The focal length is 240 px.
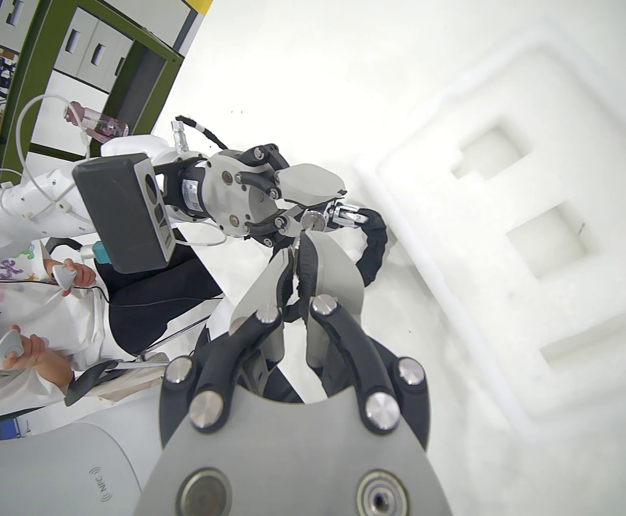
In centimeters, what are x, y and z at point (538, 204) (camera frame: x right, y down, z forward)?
(19.4, -3.5, 17.2)

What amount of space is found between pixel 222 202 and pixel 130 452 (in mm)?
336

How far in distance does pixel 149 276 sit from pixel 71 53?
144.2 centimetres

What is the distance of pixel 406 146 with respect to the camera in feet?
0.72

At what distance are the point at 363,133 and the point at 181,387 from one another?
0.983ft

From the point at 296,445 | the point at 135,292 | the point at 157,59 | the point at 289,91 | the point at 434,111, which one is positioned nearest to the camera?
the point at 296,445

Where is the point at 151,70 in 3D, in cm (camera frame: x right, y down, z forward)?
(-57.2, -69.4, 87.2)

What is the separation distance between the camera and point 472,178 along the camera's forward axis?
0.646ft

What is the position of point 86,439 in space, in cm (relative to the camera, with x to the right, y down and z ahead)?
(-25.8, 23.3, 26.2)

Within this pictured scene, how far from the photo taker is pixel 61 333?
62.2 centimetres

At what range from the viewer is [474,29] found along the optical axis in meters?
0.21

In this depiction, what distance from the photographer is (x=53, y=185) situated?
24.4 cm

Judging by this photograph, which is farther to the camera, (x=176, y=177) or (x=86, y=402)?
(x=86, y=402)

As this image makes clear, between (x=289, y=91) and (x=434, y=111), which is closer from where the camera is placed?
(x=434, y=111)

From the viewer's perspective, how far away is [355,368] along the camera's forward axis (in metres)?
0.07

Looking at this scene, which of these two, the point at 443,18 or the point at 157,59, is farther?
the point at 157,59

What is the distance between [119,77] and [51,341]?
1.02 meters

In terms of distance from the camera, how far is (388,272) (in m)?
0.27

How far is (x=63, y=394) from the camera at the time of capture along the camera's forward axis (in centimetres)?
60.8

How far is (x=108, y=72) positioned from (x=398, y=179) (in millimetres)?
1927

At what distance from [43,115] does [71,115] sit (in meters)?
2.45

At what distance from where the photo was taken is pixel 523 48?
16.4 cm

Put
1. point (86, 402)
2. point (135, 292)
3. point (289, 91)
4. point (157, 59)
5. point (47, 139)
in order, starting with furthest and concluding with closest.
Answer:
point (47, 139) > point (86, 402) > point (157, 59) > point (135, 292) > point (289, 91)
